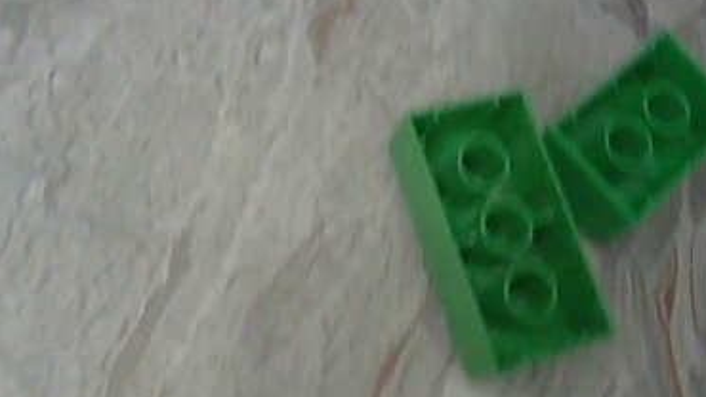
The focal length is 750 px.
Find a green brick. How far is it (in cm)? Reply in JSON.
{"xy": [506, 258], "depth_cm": 17.3}
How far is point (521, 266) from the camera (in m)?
0.17
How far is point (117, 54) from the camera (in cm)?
18.6
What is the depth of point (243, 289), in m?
0.18
